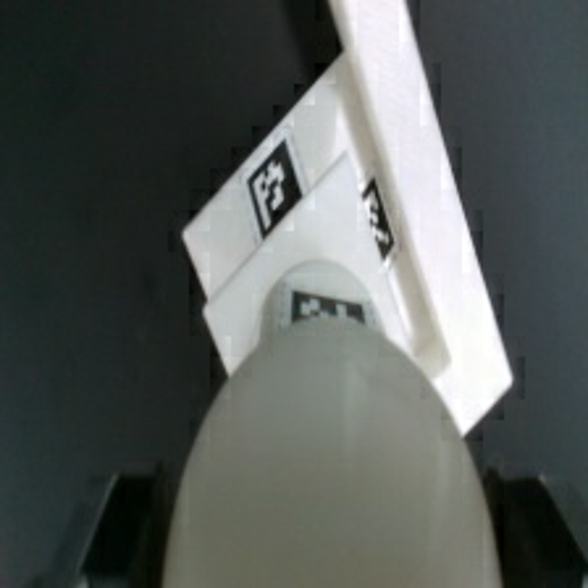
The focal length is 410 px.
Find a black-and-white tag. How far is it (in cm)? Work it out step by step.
Location: (274, 187)
Opposite edges: (249, 195), (297, 182)
Apparent size = sqrt((297 - 249)^2 + (195 - 182)^2) = 50 px
Real size: about 2.2 cm
Depth = focal length * real size / apparent size = 410 * 2.2 / 50 = 18.0 cm
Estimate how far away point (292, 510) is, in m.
0.065
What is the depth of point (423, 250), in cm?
16.9
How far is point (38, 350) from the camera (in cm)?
20.4
